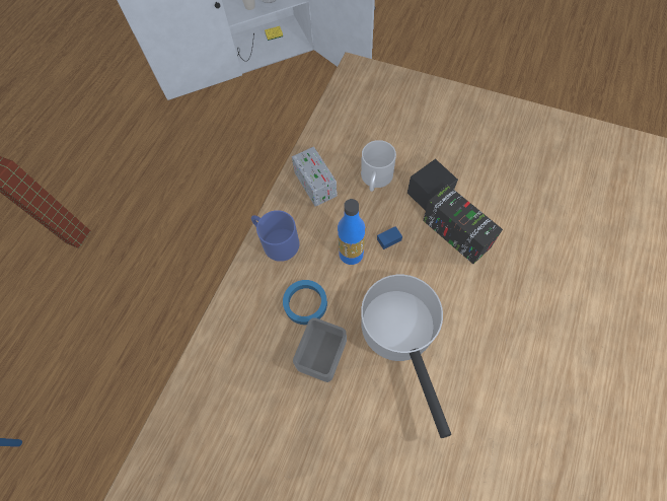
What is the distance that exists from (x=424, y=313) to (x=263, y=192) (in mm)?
1450

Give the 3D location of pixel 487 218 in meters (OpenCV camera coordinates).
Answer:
(0.347, -0.072, 1.043)

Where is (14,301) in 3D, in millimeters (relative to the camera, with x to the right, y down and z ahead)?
(-1466, 236, 2111)

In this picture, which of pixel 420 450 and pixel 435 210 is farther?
pixel 435 210

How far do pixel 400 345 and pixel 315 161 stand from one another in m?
0.493

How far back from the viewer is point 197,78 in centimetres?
254.5

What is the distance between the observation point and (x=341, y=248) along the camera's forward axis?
1.059m

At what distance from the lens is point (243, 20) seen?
2382 millimetres

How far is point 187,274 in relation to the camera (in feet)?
7.020

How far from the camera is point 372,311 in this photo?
1058 millimetres

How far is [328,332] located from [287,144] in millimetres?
1597

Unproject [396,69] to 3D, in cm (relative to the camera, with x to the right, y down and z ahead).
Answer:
(18.8, -53.7, 137.4)

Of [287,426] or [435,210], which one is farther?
[435,210]

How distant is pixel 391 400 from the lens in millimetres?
979

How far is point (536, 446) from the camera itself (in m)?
0.931

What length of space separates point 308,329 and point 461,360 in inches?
13.48

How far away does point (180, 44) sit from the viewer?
233.1 cm

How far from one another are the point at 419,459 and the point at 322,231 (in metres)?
0.558

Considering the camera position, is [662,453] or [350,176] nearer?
[662,453]

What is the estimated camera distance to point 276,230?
115.5 centimetres

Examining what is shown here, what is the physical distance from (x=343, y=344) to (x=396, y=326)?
0.463 feet
